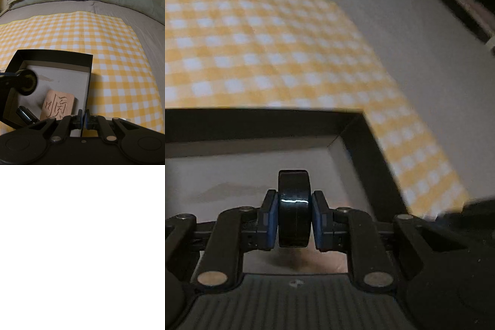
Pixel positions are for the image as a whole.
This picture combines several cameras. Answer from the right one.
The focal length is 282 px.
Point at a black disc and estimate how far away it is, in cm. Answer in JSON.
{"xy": [293, 205], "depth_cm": 13.1}
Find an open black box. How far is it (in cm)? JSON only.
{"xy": [255, 122], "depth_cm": 22.5}
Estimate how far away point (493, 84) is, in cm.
81.3
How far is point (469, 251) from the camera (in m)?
0.065
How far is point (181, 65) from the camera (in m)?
0.287
